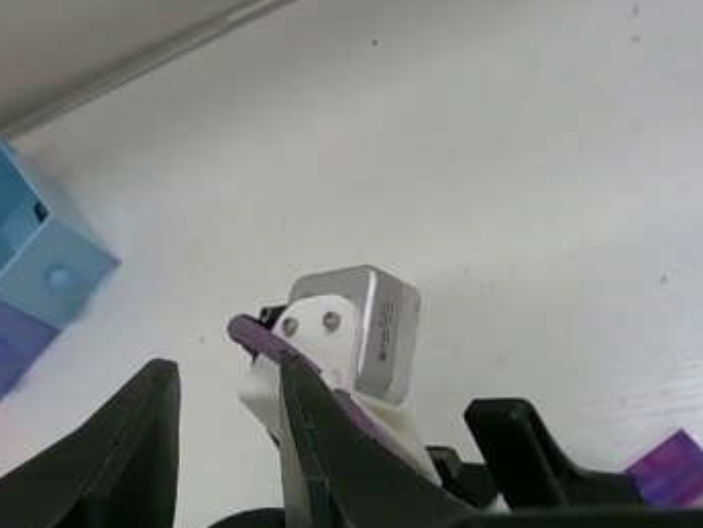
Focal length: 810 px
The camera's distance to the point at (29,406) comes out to 23.1 inches.
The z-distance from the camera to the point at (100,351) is 22.7 inches.
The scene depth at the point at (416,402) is 17.3 inches.
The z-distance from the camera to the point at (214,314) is 21.1 inches.
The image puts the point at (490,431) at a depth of 10.6 inches.
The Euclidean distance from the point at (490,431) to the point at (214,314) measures 11.9 inches.
